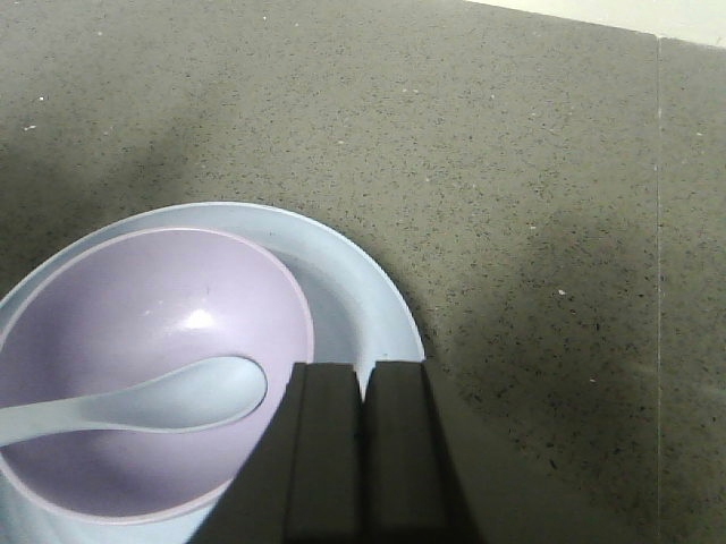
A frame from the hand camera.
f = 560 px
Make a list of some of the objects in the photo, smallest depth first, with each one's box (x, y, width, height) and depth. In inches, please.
1. light blue spoon: [0, 357, 267, 90]; 10.9 in
2. purple bowl: [0, 228, 313, 296]; 11.4 in
3. light blue plate: [0, 203, 424, 341]; 12.0 in

